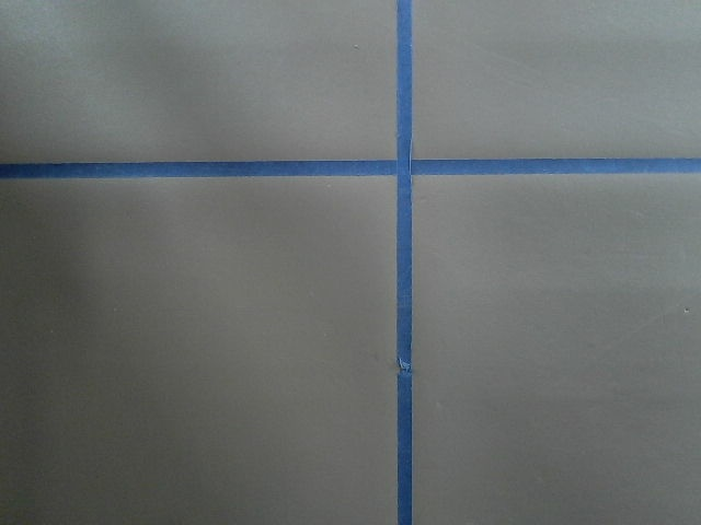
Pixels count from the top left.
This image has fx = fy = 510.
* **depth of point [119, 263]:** 34 cm.
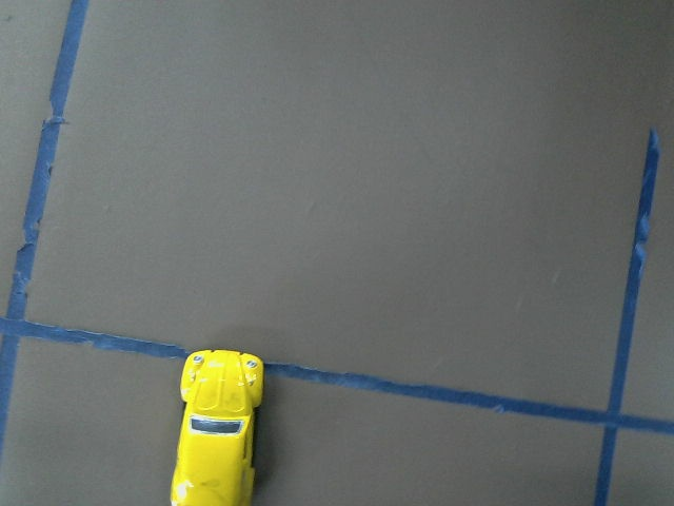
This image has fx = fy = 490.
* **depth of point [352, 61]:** 32 cm.
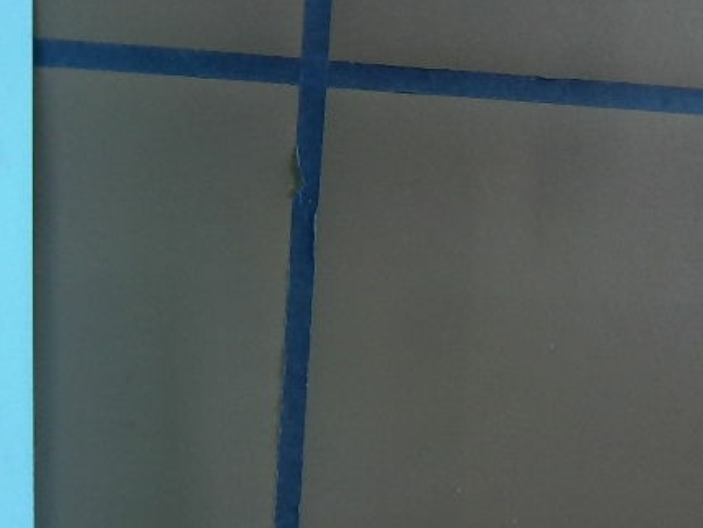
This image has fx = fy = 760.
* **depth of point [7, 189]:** 25 cm.
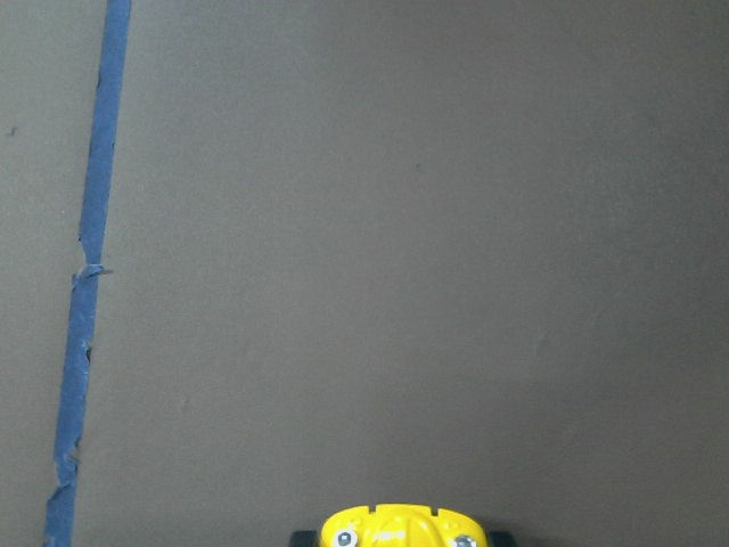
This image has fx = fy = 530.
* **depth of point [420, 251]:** 19 cm.
